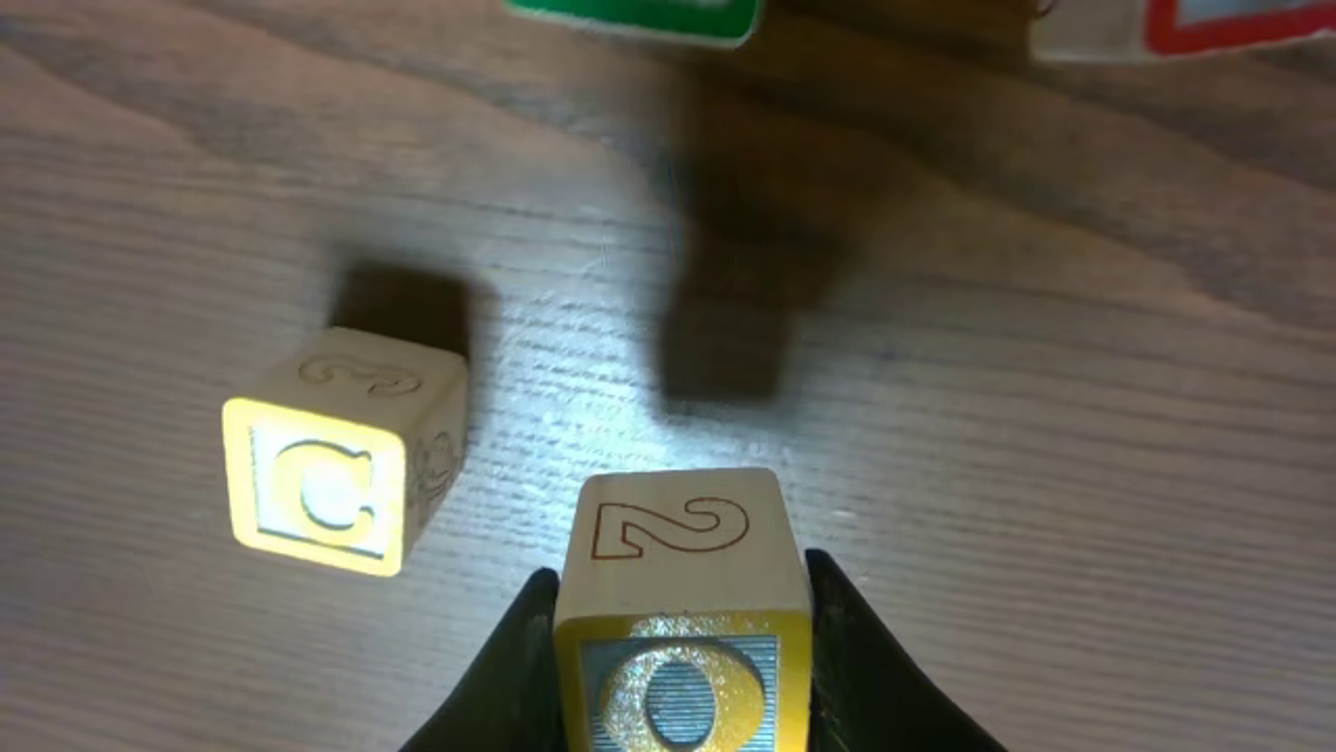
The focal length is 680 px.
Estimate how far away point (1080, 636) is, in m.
0.145
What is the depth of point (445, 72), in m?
0.110
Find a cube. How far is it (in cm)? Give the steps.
Position in the image: (345, 427)
Edge pixels: (225, 422), (455, 472)
Span in the image = sqrt((455 - 225)**2 + (472 - 422)**2) = 235 px
True span ~ 3.9 cm
Distance = focal length * true span / span in the image = 680 * 3.9 / 235 = 11.3 cm
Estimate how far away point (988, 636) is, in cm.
14.8
